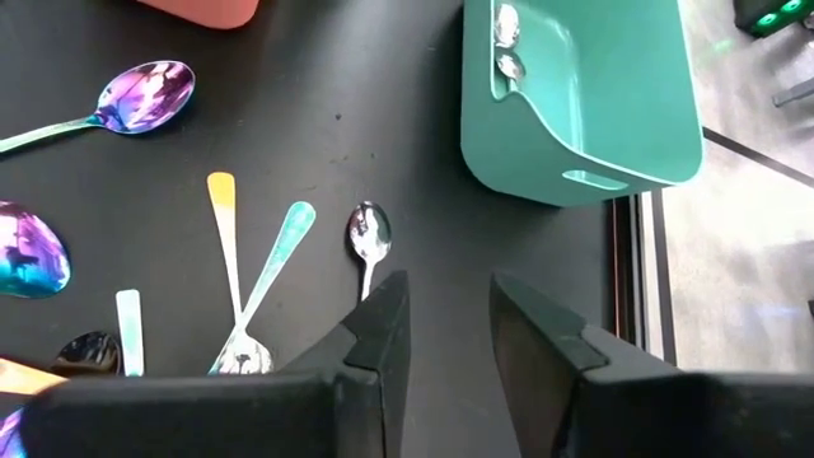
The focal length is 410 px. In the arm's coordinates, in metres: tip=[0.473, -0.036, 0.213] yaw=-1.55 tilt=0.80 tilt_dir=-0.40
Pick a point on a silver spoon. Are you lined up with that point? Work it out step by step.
Silver spoon: at (366, 235)
Where the gripper would land if it went straight down: (305, 348)
Gap right in the picture ≈ 0.040 m
Gap up in the picture ≈ 0.088 m
Picture right, in the arm's axes = (cos(yaw), sin(yaw)) = (cos(-1.55), sin(-1.55)) = (0.021, -1.000)
Picture up, in the arm's axes = (-sin(yaw), cos(yaw)) = (1.000, 0.021)
Move = gap right × picture right + gap up × picture up = 0.040 × (0.021, -1.000) + 0.088 × (1.000, 0.021) = (0.089, -0.038) m
Goal = tip + move = (0.473, -0.036) + (0.089, -0.038) = (0.562, -0.074) m
Distance to move = √(0.089² + (-0.038)²) = 0.097 m
Lined up (within 0.02 m)? 0.097 ≥ 0.02, so no
